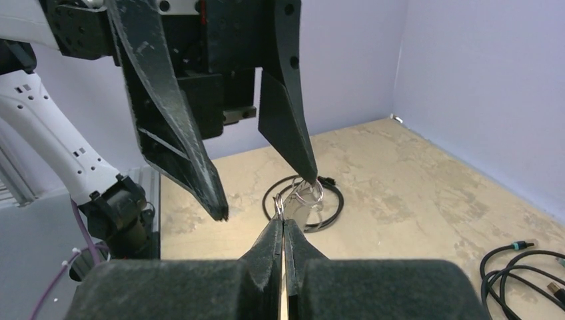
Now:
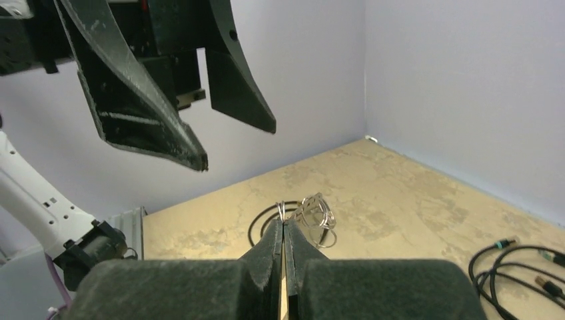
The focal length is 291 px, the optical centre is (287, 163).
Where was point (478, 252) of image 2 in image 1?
[493, 250]
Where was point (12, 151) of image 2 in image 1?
[46, 96]
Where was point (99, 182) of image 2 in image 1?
[121, 134]
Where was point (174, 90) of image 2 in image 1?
moved
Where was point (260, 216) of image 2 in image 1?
[276, 185]
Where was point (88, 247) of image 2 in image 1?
[112, 200]
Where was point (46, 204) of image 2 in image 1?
[76, 153]
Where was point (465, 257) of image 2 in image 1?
[478, 253]
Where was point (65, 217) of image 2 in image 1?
[92, 168]
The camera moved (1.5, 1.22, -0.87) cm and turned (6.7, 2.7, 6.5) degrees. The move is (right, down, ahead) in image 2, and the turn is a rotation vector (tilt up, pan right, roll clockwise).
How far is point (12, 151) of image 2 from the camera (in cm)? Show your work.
In image 1: (46, 96)
Lens distortion: small
With the camera's turn undone = (46, 96) rotated by (-6.7, -2.7, -6.5) degrees = (21, 158)
Disparity in x = 21 - 12 = 9 px, too small to triangulate
Depth by eye: about 40.7 cm
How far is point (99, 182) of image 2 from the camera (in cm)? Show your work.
In image 1: (121, 134)
Lens distortion: small
With the camera's turn undone = (121, 134) rotated by (-6.7, -2.7, -6.5) degrees = (102, 188)
Disparity in y = 188 - 182 = 6 px, too small to triangulate
Depth by eye: about 69.6 cm
